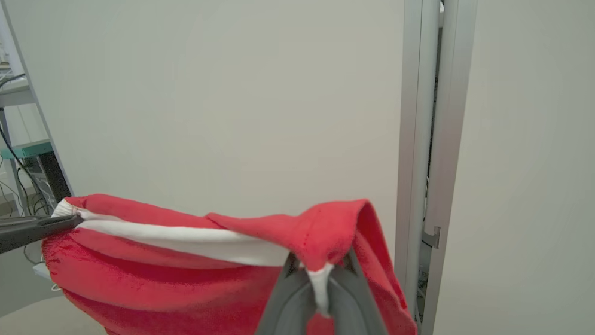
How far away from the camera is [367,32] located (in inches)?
14.89

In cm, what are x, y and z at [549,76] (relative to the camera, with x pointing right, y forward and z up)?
(25.3, 28.5, 9.2)

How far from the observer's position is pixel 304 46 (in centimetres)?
41.8

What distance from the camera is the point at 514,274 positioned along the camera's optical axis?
1.083ft

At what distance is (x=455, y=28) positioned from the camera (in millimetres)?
328

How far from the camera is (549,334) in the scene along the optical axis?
1.033ft

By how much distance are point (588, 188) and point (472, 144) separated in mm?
123

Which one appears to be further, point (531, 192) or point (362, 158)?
point (362, 158)

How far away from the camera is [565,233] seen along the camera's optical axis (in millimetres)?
293

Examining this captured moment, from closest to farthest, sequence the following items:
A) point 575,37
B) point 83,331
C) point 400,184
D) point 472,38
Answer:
1. point 575,37
2. point 472,38
3. point 400,184
4. point 83,331

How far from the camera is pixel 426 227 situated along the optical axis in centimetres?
38.9

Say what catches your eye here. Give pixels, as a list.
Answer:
- red garment (174, 288)

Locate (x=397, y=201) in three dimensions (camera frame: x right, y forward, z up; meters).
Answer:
(0.140, 0.400, -0.046)

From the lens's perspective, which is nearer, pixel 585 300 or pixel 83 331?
pixel 585 300

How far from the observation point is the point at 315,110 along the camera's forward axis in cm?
44.0

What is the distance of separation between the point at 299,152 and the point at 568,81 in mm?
335

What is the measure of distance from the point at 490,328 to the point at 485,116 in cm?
28.2

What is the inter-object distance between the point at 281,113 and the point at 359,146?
13.3 cm
